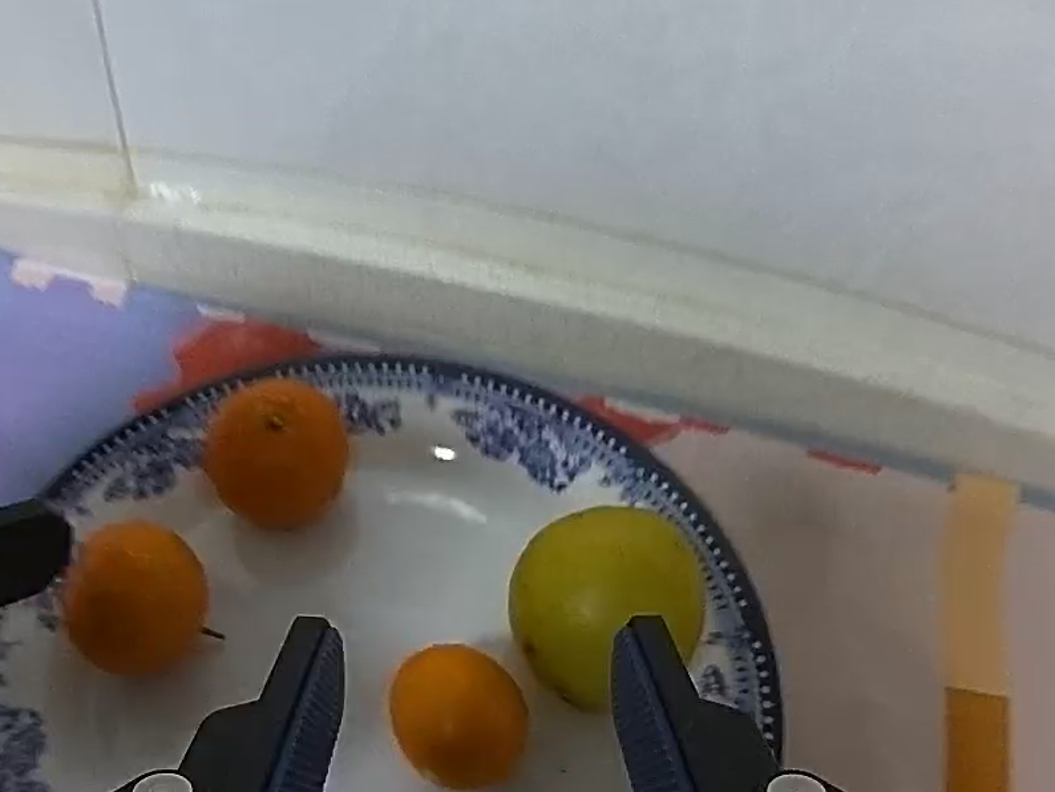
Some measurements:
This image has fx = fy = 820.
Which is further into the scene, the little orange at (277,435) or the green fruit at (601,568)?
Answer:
the little orange
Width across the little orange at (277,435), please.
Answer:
approx. 41 mm
